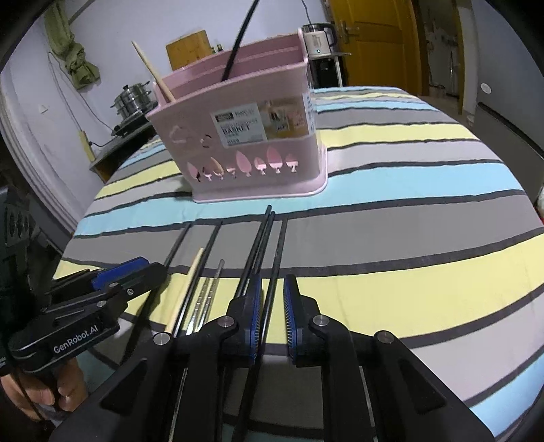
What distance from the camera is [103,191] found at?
0.359 m

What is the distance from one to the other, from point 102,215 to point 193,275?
0.915 feet

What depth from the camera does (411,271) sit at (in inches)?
4.36

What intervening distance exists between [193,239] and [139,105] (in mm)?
1348

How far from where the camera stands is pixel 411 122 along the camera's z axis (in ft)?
0.711

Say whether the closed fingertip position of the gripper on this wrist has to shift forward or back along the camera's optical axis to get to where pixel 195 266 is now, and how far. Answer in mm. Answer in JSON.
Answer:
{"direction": "forward", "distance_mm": 31}

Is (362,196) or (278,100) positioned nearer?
(278,100)

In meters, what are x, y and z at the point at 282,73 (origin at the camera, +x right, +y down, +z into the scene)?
(0.007, -0.098, 0.106)

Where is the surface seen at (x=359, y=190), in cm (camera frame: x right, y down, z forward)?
(7.6, -3.2, 16.5)

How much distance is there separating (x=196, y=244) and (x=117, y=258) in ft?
0.399

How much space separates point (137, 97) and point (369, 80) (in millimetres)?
1628

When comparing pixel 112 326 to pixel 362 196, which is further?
pixel 362 196

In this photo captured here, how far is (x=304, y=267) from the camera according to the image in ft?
0.449

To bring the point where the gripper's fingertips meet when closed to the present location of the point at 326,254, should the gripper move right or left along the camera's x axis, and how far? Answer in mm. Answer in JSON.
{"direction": "right", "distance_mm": 37}

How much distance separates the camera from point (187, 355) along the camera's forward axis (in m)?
0.064

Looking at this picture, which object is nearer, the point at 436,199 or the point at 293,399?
the point at 293,399

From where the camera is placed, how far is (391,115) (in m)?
0.240

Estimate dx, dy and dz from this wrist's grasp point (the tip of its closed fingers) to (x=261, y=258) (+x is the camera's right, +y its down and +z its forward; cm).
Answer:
(-0.8, -1.5, 2.2)

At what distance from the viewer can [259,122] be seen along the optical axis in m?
0.139

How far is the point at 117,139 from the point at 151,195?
1.279 metres

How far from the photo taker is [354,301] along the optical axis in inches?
4.43

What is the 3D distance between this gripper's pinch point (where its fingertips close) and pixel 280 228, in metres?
0.050

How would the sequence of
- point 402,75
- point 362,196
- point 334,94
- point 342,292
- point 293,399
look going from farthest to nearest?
1. point 402,75
2. point 334,94
3. point 362,196
4. point 342,292
5. point 293,399

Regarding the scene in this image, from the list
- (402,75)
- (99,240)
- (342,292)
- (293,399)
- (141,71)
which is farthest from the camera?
(402,75)

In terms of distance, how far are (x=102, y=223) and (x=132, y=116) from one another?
43.81 inches

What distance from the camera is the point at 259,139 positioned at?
15.1cm

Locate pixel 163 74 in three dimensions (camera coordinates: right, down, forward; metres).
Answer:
(-0.802, -1.141, 1.089)
